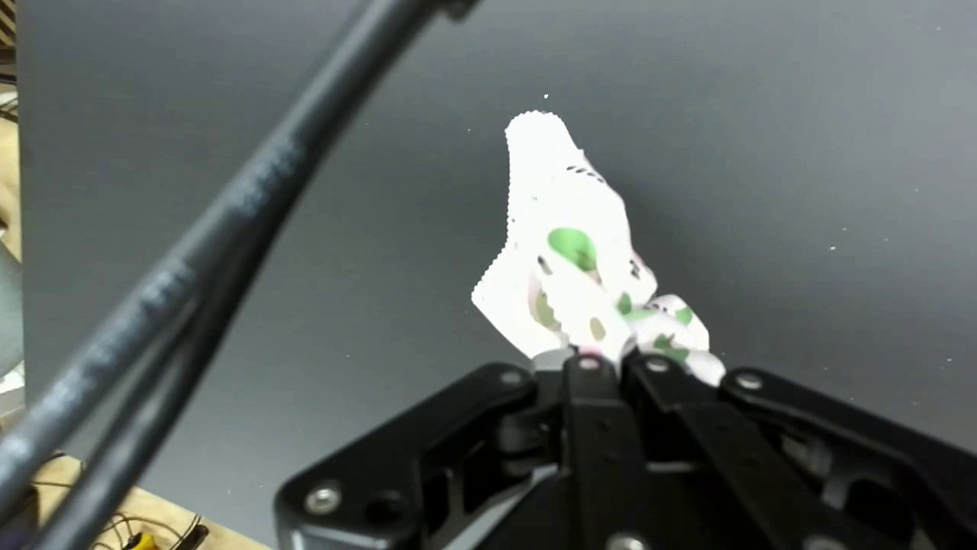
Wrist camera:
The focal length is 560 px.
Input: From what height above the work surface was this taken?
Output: 36.4 centimeters
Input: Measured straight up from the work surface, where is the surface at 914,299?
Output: 0.0 centimeters
